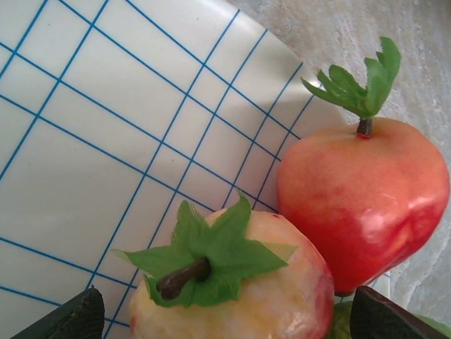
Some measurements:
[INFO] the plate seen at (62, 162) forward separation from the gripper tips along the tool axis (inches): 0.8
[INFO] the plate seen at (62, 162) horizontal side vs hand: left
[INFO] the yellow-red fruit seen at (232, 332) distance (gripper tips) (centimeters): 2.4
